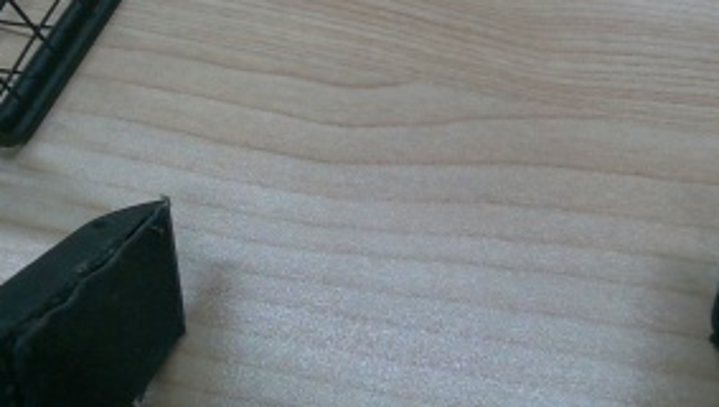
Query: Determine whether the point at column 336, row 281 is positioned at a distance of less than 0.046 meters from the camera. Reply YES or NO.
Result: NO.
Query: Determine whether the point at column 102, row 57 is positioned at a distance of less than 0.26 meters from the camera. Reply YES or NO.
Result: YES.
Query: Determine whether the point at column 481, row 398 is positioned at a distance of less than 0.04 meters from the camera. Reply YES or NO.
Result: NO.
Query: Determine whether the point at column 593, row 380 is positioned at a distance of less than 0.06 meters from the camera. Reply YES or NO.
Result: NO.
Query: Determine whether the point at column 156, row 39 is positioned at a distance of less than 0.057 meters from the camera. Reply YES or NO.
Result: NO.
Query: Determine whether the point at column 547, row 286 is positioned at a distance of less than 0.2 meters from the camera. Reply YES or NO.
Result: YES.
